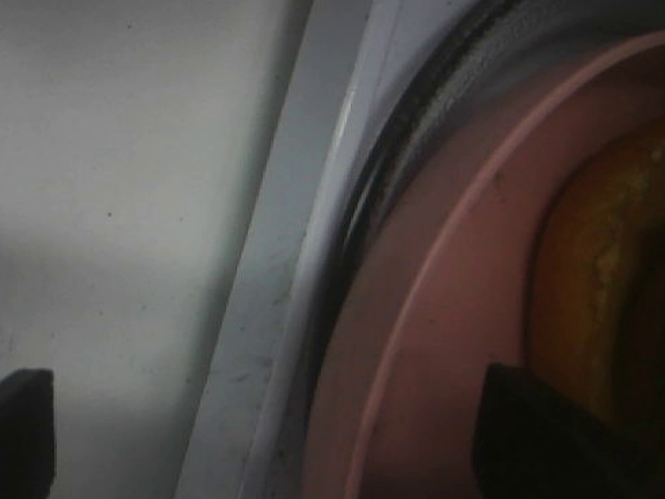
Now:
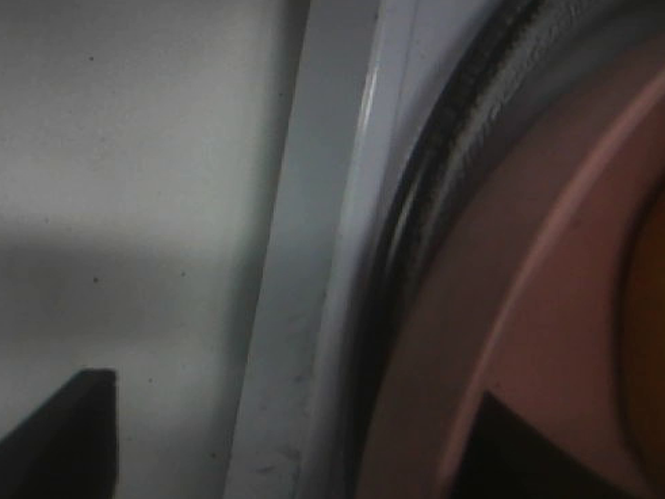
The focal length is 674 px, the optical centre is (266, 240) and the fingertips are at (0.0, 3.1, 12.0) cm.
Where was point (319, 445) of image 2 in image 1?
[288, 357]
